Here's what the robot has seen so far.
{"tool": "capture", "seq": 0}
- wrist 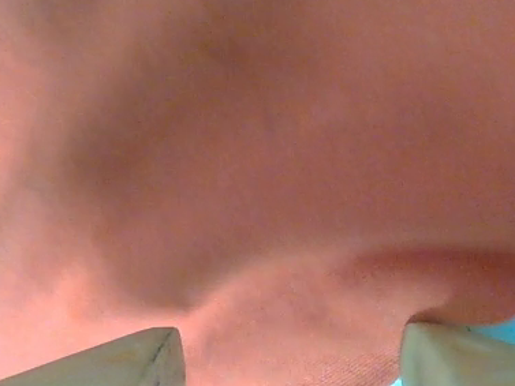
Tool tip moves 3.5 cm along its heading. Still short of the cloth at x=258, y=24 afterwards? No
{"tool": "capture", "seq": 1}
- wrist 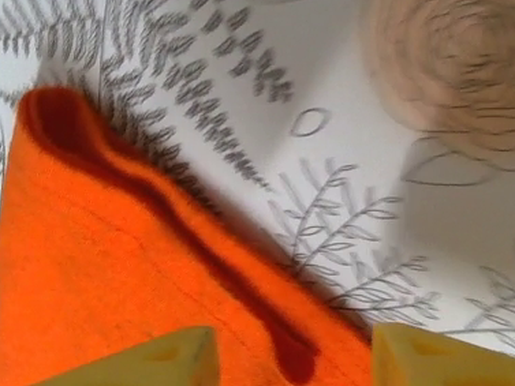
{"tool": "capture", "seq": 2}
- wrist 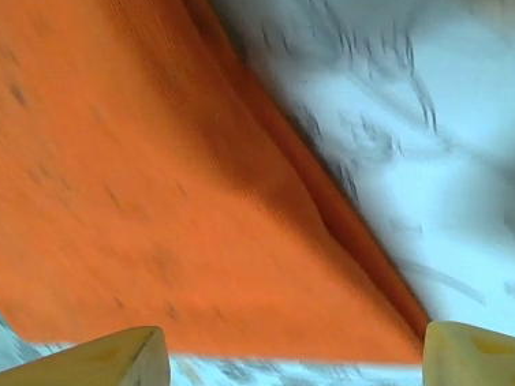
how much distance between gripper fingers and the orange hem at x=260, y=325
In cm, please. Around 6.0 cm
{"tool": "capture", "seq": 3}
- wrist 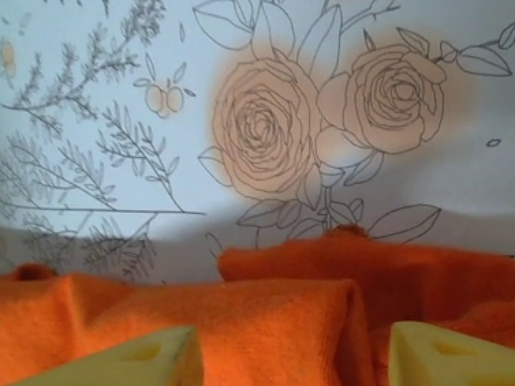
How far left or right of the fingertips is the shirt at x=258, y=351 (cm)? Left: 0.8 cm
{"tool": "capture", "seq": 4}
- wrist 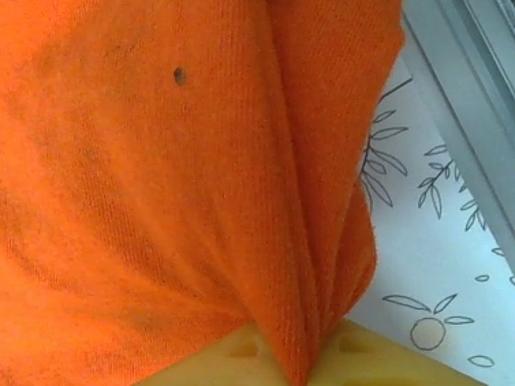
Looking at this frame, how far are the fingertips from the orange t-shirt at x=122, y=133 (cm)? Around 5.6 cm
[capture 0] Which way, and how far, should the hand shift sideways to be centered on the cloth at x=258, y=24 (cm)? Left: 0.6 cm
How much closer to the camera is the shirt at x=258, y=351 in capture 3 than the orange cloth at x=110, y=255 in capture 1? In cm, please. 2.1 cm
